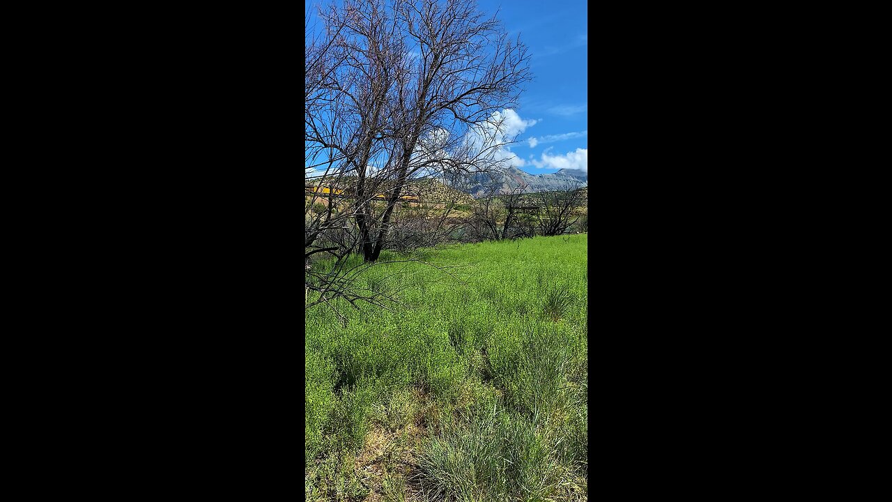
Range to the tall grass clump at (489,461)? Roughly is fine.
107 inches
